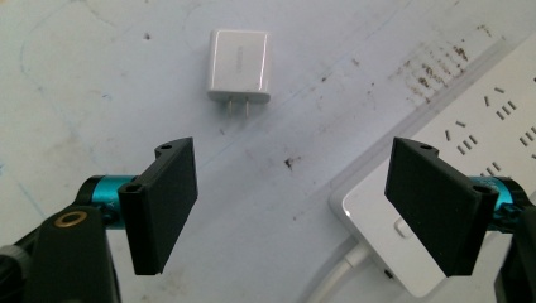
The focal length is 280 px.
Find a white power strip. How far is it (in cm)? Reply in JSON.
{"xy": [481, 133], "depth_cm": 19.9}
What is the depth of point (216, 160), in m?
0.21
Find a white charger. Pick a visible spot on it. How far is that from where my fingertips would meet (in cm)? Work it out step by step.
Where the fingertips would meet: at (292, 156), depth ≈ 11.2 cm
White charger: at (240, 47), depth ≈ 20.0 cm
Forward = object depth - fingertip depth = 20.0 - 11.2 = 8.8 cm
Right of the fingertips ≈ -3.0 cm
Down from the fingertips ≈ -7.8 cm
Straight-line distance = √(forward² + right² + down²) = √(8.8² + (-3.0)² + (-7.8)²) = 12.1 cm
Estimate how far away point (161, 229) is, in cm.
7.7
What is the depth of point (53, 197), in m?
0.20
